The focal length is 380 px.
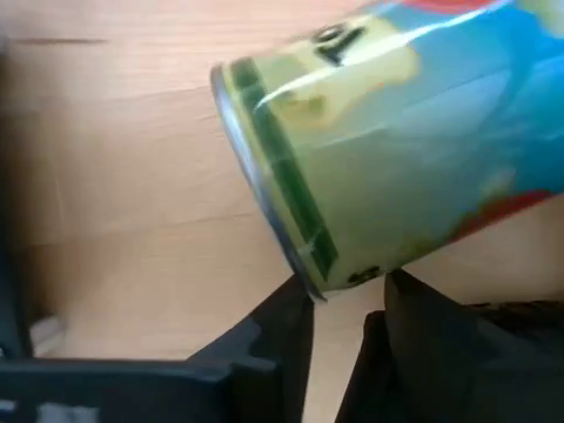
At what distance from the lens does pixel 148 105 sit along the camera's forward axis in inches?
5.47

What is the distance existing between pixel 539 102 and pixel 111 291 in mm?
143

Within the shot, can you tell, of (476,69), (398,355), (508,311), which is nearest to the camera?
(476,69)

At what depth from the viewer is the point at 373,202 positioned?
69mm

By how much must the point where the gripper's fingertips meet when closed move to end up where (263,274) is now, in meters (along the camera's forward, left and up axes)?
(0.032, 0.025, -0.003)

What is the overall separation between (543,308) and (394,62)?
117 millimetres

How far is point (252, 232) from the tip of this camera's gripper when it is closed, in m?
0.045

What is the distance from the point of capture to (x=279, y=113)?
2.66 inches

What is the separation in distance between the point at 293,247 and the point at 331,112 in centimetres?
2.6

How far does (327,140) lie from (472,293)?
10.6 cm

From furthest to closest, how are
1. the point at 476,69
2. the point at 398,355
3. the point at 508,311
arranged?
the point at 508,311, the point at 398,355, the point at 476,69

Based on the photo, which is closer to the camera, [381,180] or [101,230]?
[381,180]

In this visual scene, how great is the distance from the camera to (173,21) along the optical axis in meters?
0.136

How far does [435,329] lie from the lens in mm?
69

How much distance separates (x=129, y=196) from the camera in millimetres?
141

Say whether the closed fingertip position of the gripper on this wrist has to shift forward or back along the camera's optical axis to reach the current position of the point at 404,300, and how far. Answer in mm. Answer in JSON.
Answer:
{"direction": "back", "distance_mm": 24}

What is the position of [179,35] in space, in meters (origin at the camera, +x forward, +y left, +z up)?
(0.137, 0.036, 0.062)

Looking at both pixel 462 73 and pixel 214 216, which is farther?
pixel 214 216

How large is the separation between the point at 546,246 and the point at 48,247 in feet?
0.608

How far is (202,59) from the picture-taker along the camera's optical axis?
0.449 ft

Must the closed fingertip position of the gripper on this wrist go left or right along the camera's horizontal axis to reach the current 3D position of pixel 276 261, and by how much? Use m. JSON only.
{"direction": "left", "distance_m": 0.021}

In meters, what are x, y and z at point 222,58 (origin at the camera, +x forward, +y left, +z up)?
(0.136, 0.021, 0.054)

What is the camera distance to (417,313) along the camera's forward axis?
0.077 m

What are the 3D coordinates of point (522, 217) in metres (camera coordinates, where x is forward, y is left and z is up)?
(0.137, -0.091, -0.002)

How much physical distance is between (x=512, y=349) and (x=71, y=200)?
0.143 metres

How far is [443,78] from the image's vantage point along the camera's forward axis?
0.065 metres

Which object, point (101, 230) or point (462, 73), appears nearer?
point (462, 73)
